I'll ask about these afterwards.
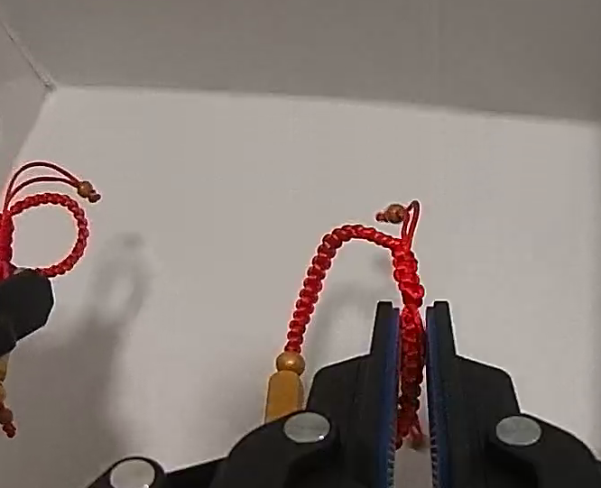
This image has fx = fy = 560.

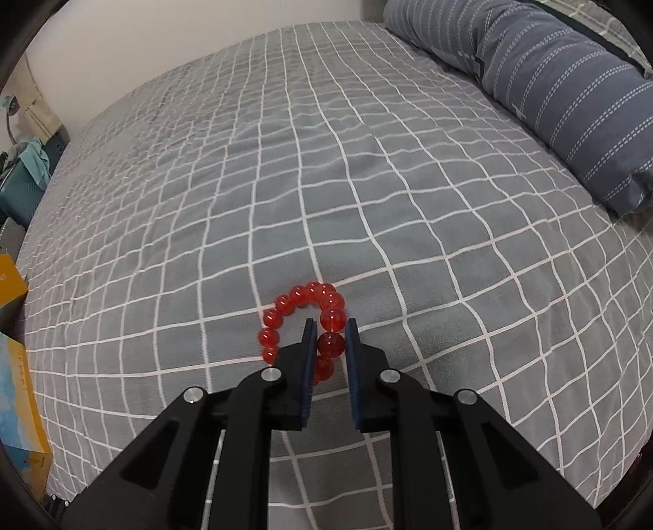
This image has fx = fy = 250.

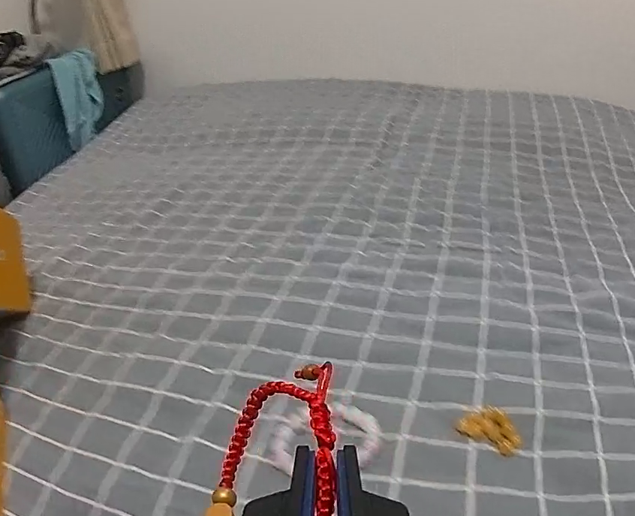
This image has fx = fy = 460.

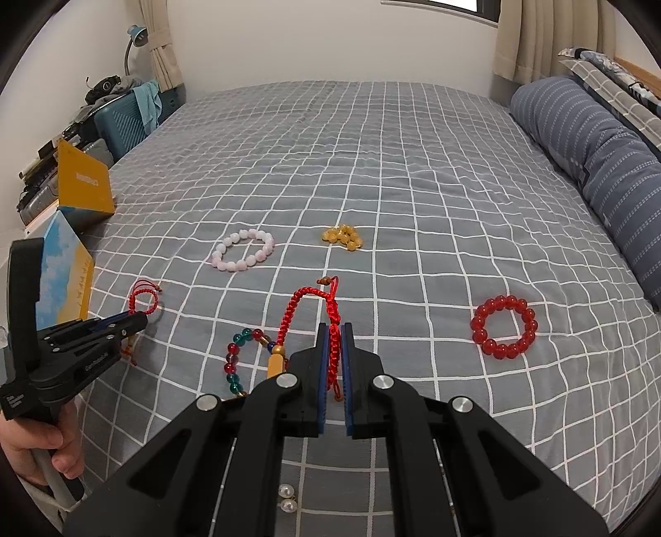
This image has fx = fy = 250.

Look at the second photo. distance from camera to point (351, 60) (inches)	18.4
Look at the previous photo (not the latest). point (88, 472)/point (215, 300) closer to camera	point (88, 472)
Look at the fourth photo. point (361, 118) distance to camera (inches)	25.0
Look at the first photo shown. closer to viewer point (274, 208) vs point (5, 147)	point (274, 208)
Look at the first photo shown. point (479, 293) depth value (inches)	8.2
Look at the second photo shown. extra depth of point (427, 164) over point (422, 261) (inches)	2.4
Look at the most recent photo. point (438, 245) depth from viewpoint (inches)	11.3
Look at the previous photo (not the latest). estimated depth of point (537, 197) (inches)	25.5
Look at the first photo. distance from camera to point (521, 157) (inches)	8.9
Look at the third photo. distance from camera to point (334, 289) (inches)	18.6
